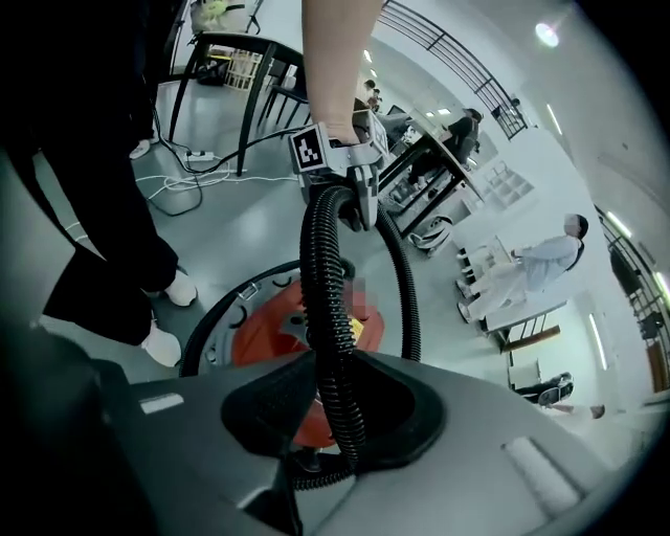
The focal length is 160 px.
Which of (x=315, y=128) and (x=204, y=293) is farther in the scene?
(x=204, y=293)

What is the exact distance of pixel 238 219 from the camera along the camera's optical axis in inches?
26.95

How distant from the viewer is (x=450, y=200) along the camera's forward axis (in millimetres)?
2760

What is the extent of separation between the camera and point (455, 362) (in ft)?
3.54

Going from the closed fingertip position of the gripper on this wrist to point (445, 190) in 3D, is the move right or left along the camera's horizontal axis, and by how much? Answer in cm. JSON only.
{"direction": "right", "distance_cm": 82.8}

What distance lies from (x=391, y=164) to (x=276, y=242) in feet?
4.15

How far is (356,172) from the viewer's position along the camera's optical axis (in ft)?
0.69

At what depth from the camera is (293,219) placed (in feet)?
2.81

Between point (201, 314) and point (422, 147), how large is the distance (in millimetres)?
1497

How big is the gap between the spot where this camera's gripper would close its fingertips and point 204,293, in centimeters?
62.4

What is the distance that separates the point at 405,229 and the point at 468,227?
2.14 meters

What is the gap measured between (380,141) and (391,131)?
3.41 metres

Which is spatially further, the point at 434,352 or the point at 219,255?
the point at 434,352

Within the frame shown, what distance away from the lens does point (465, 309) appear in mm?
1597

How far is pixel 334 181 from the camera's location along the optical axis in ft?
0.73

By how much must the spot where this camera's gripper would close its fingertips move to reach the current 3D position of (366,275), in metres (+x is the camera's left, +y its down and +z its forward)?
(-0.205, -0.035, 0.844)

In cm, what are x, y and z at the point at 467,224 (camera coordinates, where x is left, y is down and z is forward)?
(-238.8, -87.2, 229.0)

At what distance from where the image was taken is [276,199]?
85.9cm

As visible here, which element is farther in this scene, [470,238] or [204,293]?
[470,238]

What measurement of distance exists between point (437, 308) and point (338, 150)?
1.48 m

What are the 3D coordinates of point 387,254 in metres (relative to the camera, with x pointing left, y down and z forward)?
(-0.410, -0.139, 1.174)

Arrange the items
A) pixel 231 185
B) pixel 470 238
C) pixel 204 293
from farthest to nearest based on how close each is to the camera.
pixel 470 238 → pixel 231 185 → pixel 204 293

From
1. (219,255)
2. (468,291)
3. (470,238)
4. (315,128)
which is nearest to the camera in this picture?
(315,128)

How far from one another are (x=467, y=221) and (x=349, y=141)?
10.555 feet

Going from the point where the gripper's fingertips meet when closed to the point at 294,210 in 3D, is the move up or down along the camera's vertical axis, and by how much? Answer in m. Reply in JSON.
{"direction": "up", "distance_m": 0.421}

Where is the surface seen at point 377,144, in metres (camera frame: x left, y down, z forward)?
(-0.062, -0.186, 0.189)

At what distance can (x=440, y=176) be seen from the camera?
113.3cm
